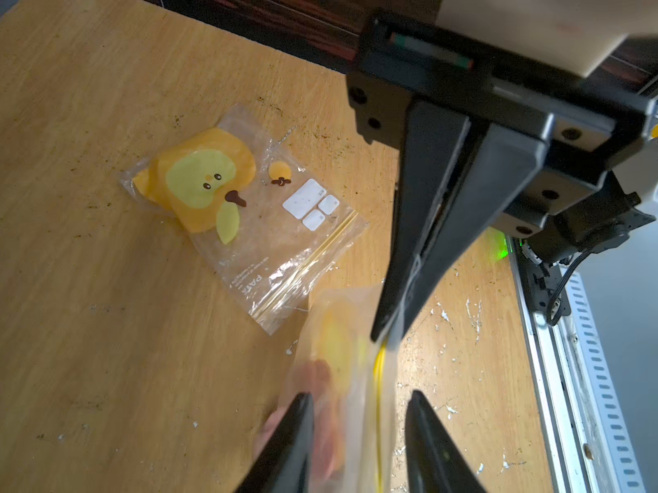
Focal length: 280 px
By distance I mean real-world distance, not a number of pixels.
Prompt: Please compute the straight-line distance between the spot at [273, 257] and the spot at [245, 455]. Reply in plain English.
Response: distance from the spot at [273, 257] to the spot at [245, 455] is roughly 17.3 centimeters

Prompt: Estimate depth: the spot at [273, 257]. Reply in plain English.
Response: From the look of it, the spot at [273, 257] is 31.8 centimeters from the camera.

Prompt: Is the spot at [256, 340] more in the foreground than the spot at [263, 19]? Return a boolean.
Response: true

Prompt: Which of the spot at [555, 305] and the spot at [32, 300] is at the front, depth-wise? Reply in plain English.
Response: Between the spot at [555, 305] and the spot at [32, 300], the one that comes first in depth is the spot at [32, 300].

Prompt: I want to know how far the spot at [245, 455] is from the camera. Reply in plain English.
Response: The spot at [245, 455] is at a depth of 24.1 centimeters.

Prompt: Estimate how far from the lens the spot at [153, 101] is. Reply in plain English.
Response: The distance between the lens and the spot at [153, 101] is 36.7 centimeters.

